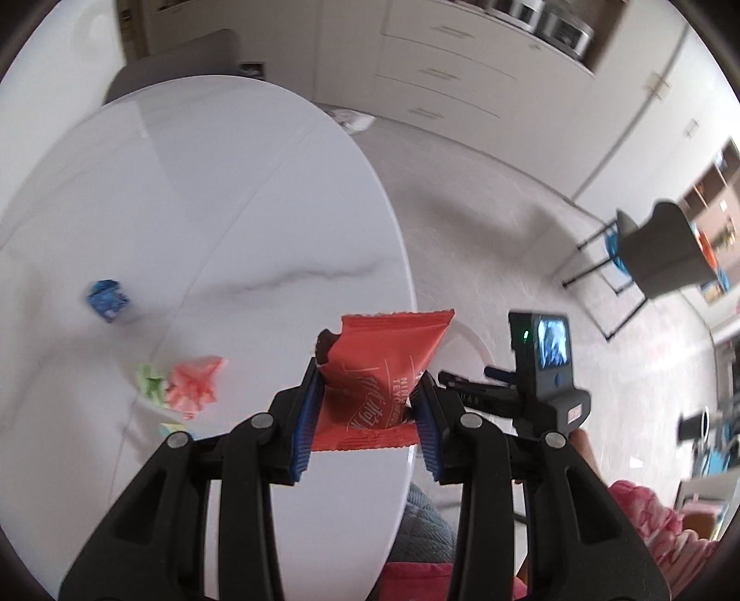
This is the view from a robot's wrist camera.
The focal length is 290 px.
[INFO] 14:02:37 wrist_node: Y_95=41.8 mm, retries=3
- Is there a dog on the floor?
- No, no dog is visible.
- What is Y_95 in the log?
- 41.8 mm
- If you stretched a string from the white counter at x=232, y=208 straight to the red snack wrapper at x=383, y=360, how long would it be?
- The real-world distance between the white counter at x=232, y=208 and the red snack wrapper at x=383, y=360 is approximately 26.4 cm.
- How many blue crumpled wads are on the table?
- One
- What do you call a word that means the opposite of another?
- An antonym
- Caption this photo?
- A black gripper holds a red packet by the edge of a white marbled table.
